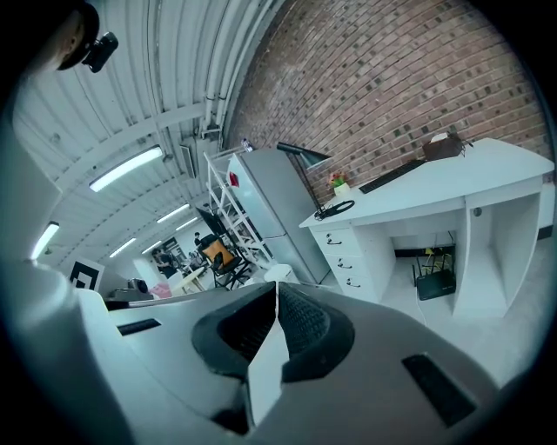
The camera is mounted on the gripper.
The image puts the lamp @ column 303, row 153 at a depth of 65 centimetres.
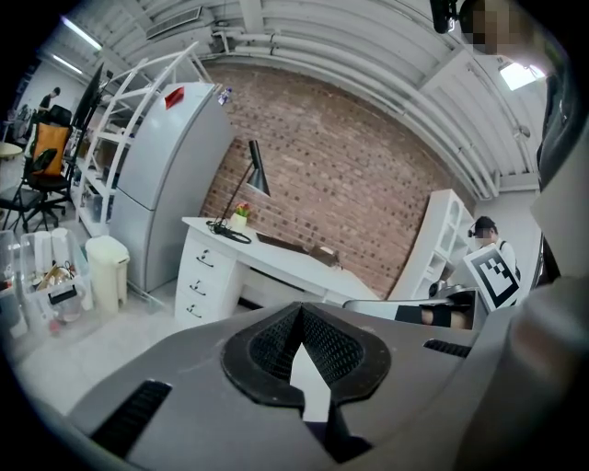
The image puts the lamp @ column 258, row 170 at a depth of 65 centimetres.
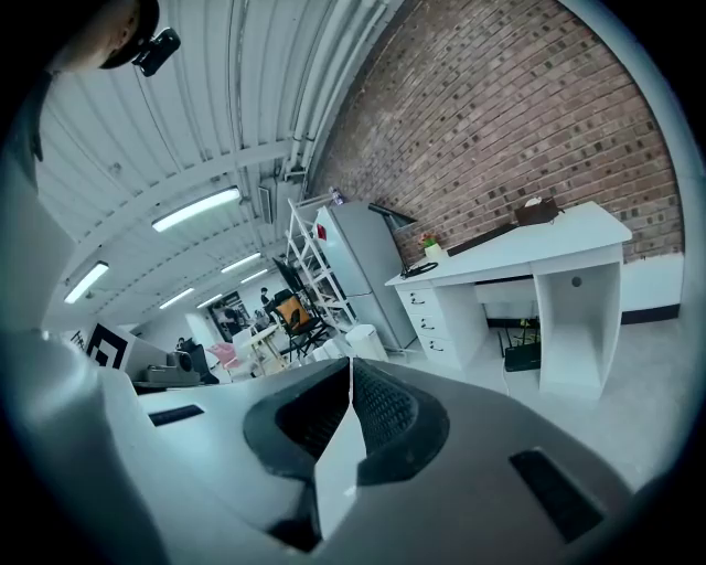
The image puts the table lamp @ column 392, row 213 at a depth of 91 centimetres.
